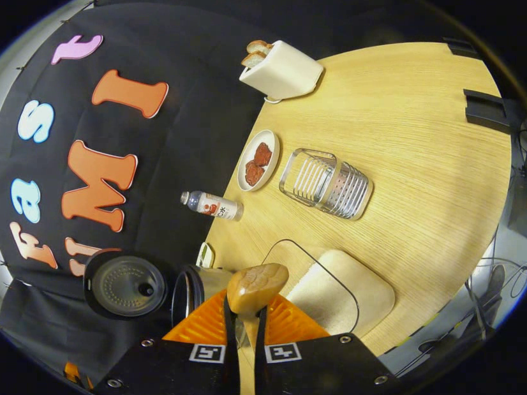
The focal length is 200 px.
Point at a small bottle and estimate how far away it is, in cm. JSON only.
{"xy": [203, 202], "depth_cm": 59.6}
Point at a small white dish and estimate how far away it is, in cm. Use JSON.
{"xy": [265, 137], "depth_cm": 63.2}
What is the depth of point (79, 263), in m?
0.77
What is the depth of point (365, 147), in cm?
29.5
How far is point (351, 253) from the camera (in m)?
0.27
